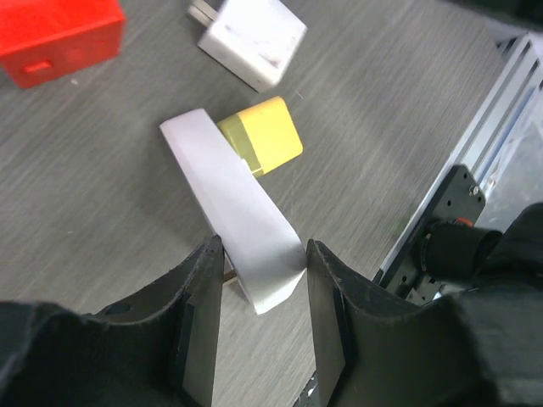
1. Okay, pixel <50, 226> versus pixel <315, 187>: which one's closer to the camera?
pixel <50, 226>
2. Kindly provide the distance between pixel <315, 187> and pixel <174, 13>.
roughly 16.7 centimeters
3. camera to pixel <174, 13> distance pls
roughly 22.3 centimeters
4. From where the camera is, is pixel <399, 96> the more distant one compared to pixel <124, 43>? Return a boolean.
true
